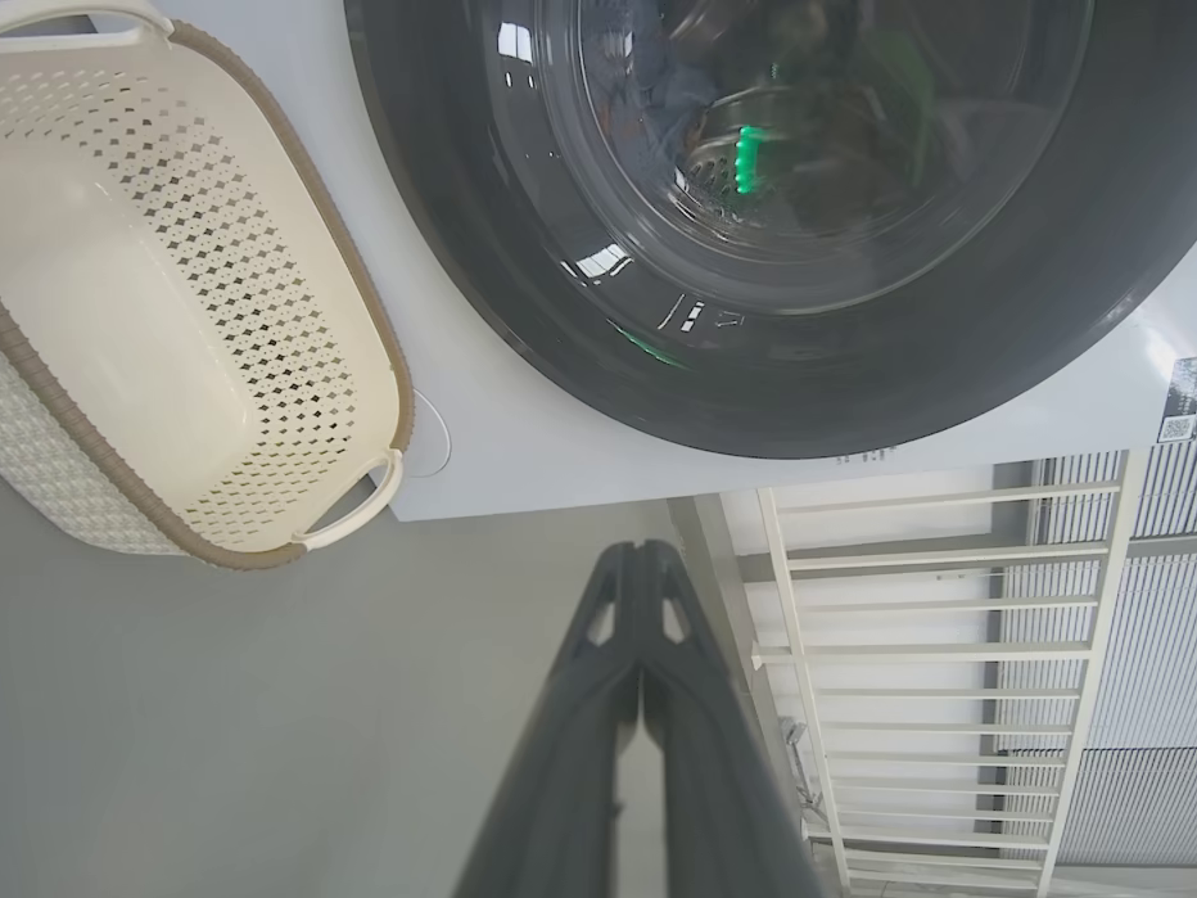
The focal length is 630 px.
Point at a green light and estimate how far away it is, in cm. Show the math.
Position in the image: (750, 136)
Edge pixels: (742, 193), (751, 127)
Size in the image = √((751 − 742)² + (193 − 127)²) = 67 px
True size ≈ 4.2 cm
Distance from the camera = focal length × true size ÷ size in the image = 630 × 4.2 ÷ 67 = 39.5 cm
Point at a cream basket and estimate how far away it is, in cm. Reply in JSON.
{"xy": [99, 261], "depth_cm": 40.8}
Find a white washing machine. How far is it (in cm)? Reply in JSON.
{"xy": [785, 239], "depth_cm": 41.7}
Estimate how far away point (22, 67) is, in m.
0.27
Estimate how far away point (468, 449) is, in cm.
54.5
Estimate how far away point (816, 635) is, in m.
1.88
